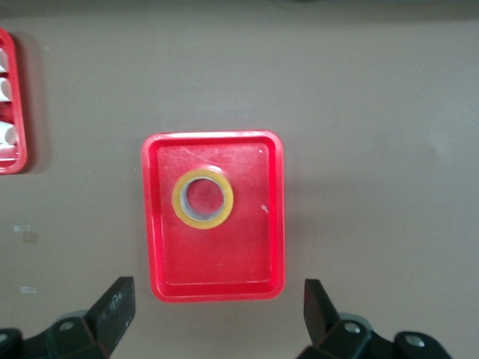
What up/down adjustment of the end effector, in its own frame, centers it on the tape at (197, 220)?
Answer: The gripper should go 0.056 meters down.
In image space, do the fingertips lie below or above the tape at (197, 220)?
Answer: The fingertips appear below the tape at (197, 220) in the picture.
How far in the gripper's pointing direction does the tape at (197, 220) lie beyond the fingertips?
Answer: Roughly 0.366 meters ahead of the tips.
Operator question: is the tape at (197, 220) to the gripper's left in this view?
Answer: Yes
